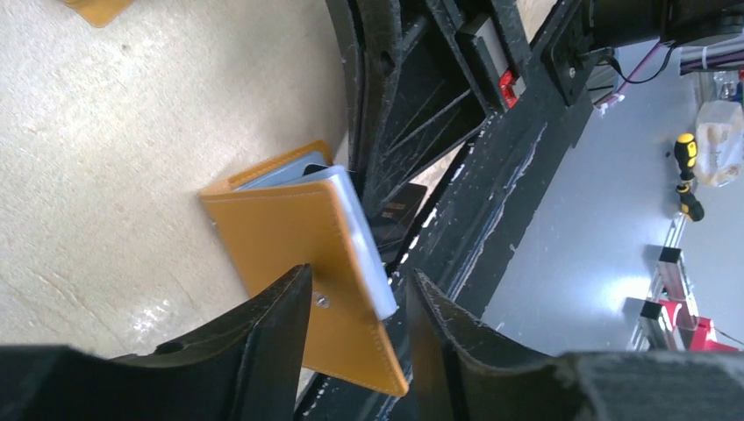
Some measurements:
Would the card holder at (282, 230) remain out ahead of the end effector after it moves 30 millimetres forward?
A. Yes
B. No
B
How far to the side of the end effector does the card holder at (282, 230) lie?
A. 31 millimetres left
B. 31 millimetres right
A
